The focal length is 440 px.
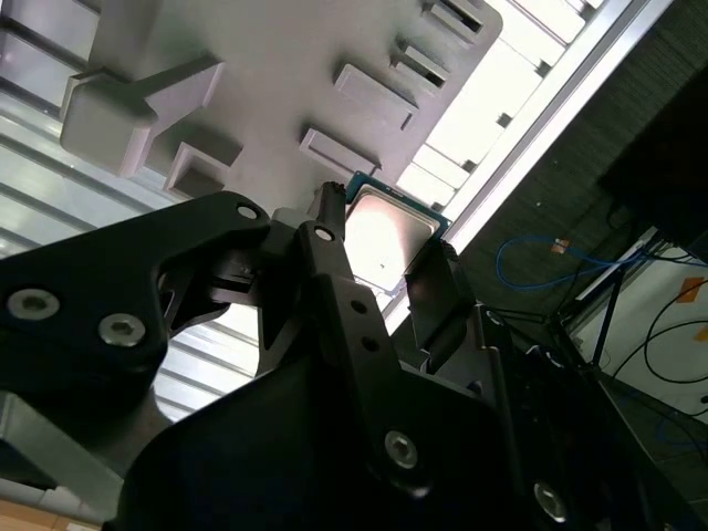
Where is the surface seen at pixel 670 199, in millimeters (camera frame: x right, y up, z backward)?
(769, 153, -1048)

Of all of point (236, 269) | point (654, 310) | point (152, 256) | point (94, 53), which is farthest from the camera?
point (654, 310)

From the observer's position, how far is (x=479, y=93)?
11.85 inches

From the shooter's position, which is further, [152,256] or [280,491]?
[152,256]

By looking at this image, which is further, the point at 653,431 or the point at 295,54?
the point at 653,431

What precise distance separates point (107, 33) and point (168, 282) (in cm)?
26.4

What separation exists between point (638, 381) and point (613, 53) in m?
1.51

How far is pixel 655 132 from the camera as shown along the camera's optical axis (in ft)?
3.78

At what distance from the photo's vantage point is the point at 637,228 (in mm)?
1278

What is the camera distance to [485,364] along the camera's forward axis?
10.1 centimetres

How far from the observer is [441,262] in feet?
0.47

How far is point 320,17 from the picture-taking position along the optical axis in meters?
0.27

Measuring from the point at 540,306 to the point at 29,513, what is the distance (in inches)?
56.12

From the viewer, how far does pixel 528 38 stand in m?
0.28

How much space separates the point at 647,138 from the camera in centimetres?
116.2

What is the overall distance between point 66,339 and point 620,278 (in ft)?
4.39

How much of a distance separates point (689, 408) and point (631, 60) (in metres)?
1.23

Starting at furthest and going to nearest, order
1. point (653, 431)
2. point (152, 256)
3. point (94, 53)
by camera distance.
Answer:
point (653, 431), point (94, 53), point (152, 256)

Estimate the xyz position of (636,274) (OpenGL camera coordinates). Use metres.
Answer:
(0.800, -0.034, -1.224)

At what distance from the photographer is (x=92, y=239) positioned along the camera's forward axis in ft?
0.26

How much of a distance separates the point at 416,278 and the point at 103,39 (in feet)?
0.86

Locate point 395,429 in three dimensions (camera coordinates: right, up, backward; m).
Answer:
(0.007, -0.026, -0.068)

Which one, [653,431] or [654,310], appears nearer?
[654,310]
